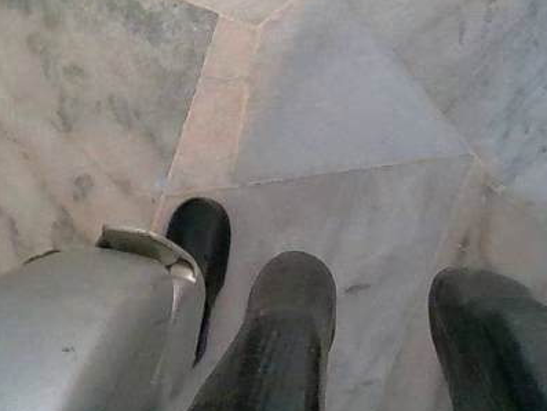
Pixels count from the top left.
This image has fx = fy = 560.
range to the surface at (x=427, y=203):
25.8 inches
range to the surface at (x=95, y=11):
24.3 inches
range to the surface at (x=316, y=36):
24.7 inches
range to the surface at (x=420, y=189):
25.7 inches
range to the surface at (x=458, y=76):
25.2 inches
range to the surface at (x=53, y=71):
24.6 inches
